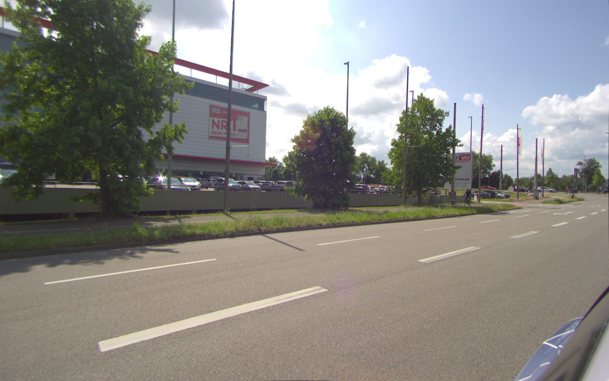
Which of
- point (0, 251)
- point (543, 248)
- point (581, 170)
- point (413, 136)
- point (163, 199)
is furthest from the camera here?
point (581, 170)

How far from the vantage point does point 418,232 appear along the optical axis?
11.7 meters

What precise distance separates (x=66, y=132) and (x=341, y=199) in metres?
15.1

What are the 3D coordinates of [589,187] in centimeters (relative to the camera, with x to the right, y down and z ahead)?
(6865, 16, 7480)

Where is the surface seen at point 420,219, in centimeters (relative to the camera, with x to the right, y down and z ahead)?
(674, 175, 1761)

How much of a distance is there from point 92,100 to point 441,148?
90.5 feet

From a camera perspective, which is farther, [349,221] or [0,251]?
[349,221]

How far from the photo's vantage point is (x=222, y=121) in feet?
260

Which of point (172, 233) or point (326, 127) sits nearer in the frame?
point (172, 233)

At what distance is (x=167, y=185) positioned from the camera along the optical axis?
20265 mm

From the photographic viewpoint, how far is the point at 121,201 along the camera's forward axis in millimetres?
12998

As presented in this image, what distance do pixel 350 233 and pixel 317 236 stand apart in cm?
138

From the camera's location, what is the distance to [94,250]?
25.2 feet

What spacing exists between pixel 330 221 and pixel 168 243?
671cm

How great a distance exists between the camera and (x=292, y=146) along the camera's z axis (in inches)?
851

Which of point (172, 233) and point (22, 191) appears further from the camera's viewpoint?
point (22, 191)

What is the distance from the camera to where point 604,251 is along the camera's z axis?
7.96 m

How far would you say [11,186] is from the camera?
10.6 meters

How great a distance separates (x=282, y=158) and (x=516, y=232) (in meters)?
13.5

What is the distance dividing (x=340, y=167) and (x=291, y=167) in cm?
315

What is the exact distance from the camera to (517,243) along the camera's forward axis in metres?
9.20

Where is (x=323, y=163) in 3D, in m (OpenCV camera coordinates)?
(1.51, -1.42, 20.44)

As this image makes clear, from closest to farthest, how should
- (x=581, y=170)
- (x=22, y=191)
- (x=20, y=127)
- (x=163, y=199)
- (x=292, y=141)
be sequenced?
(x=20, y=127)
(x=22, y=191)
(x=163, y=199)
(x=292, y=141)
(x=581, y=170)
